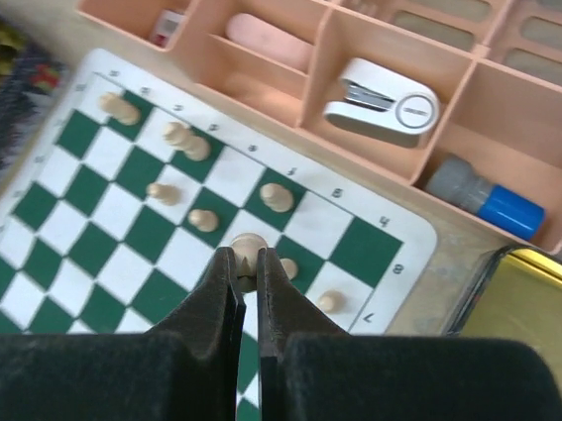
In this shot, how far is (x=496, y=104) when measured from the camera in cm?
24.4

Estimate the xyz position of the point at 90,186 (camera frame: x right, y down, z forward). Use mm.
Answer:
(-162, -20, 355)

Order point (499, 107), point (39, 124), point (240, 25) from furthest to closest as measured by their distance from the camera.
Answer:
point (39, 124) > point (240, 25) > point (499, 107)

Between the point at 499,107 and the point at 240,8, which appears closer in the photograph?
the point at 499,107

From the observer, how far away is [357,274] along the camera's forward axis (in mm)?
296

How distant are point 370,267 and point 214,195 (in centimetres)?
12.6

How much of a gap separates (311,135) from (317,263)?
0.293 ft

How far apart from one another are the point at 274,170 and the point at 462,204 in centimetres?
12.9

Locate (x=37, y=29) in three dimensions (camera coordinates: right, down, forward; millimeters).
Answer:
(-234, -175, 397)

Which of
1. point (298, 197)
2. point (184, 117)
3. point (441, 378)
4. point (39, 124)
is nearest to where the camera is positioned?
point (441, 378)

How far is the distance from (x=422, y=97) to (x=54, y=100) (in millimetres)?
313

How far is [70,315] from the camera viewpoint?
341 millimetres

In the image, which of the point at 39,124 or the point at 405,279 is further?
the point at 39,124

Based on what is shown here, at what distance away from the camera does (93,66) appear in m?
0.373

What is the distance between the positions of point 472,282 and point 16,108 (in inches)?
14.61

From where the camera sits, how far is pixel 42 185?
0.366 meters

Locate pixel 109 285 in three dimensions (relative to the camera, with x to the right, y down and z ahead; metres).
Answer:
(-0.138, 0.060, 0.336)

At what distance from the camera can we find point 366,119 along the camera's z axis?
0.257m

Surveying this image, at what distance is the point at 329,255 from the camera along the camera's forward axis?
0.302 metres

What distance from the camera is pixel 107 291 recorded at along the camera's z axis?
1.103 ft

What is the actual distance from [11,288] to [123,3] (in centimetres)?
25.6

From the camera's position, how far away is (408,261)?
11.39 inches

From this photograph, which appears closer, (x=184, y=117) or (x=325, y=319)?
(x=325, y=319)
